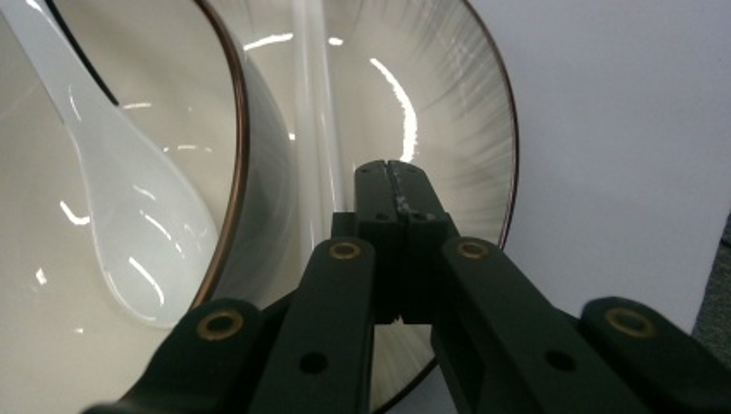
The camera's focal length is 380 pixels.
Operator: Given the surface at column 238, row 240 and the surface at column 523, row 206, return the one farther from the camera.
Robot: The surface at column 523, row 206, it's more distant.
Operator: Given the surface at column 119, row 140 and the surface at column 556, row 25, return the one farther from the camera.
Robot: The surface at column 556, row 25, it's more distant.
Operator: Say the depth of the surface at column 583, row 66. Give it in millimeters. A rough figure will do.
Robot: The depth is 132 mm.
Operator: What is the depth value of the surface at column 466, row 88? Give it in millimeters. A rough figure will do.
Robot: The surface at column 466, row 88 sits about 119 mm away.
